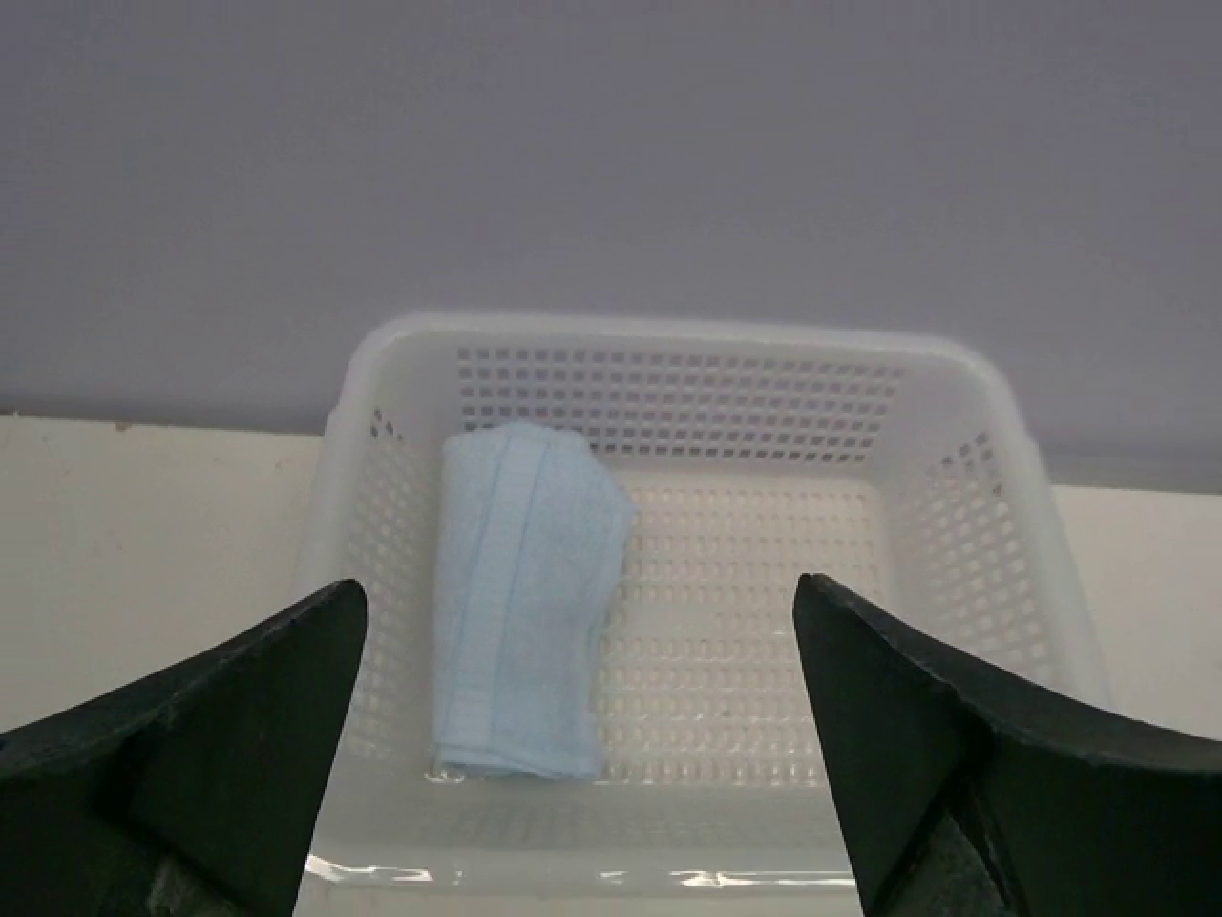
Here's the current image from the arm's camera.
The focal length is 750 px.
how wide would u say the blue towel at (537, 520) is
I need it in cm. It's about 8.5 cm across.
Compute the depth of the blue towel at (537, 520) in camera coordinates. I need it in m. The depth is 0.361 m.
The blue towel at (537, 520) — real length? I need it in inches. Probably 6.5 in.
